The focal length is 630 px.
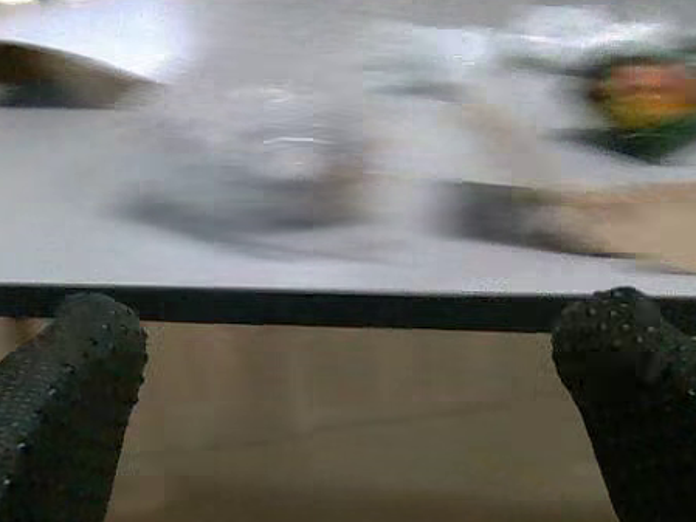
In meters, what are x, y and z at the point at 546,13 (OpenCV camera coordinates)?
(0.135, -0.170, 0.438)

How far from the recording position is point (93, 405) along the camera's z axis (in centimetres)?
7.7

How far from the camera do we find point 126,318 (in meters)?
0.090

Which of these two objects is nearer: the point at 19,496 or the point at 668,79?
the point at 19,496

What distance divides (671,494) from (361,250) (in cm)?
16.4

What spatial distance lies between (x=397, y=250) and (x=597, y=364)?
5.65 inches

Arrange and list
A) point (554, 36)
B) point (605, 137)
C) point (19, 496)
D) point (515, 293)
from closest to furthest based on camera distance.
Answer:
point (19, 496) → point (515, 293) → point (605, 137) → point (554, 36)

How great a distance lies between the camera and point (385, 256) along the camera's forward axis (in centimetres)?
23.0

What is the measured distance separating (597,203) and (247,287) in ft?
0.454

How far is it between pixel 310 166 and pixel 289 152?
10 millimetres

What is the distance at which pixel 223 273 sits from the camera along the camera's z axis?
8.92 inches

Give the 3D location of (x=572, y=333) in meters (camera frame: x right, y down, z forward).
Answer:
(0.034, 0.011, 0.097)

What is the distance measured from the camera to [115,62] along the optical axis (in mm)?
374

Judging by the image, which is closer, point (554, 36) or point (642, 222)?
point (642, 222)

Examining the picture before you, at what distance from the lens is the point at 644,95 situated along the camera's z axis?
28.6 centimetres

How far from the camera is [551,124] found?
1.032ft

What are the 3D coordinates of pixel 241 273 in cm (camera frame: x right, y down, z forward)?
(-3.9, 0.4, 22.6)

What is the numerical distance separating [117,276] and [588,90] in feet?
0.746

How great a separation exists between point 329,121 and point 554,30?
22.9 centimetres

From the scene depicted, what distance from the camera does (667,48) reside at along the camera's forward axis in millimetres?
315

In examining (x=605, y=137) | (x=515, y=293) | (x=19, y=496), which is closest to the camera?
(x=19, y=496)

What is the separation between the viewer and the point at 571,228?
0.778ft

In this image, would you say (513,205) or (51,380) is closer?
(51,380)
